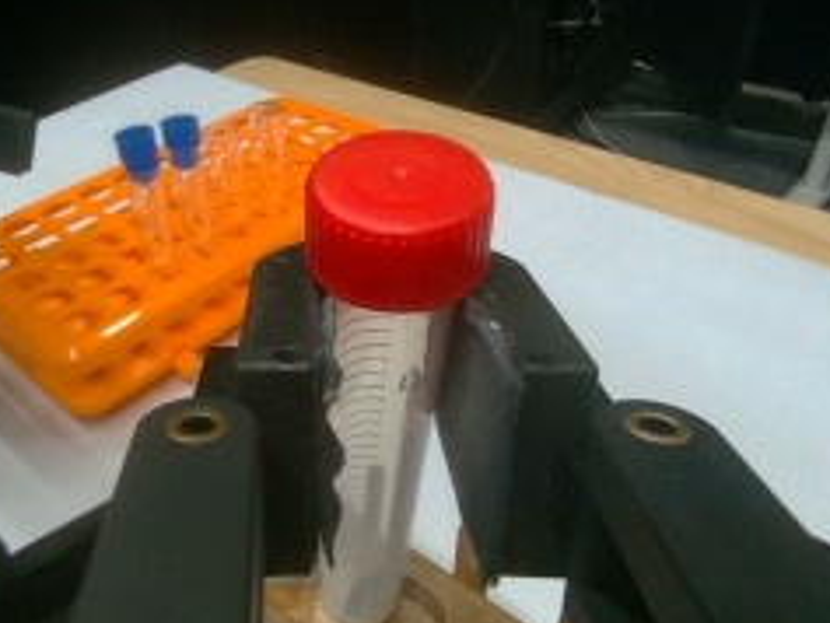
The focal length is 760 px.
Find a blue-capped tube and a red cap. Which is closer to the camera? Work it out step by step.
Blue-capped tube: pixel (134, 138), depth ≈ 30.4 cm
Red cap: pixel (397, 225), depth ≈ 6.9 cm
Depths: 6.9 < 30.4
Closer to the camera: red cap
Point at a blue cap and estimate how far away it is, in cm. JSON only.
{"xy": [180, 124], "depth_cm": 31.6}
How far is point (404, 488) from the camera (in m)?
0.10
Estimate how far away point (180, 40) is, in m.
1.52
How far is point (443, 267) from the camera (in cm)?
7.3
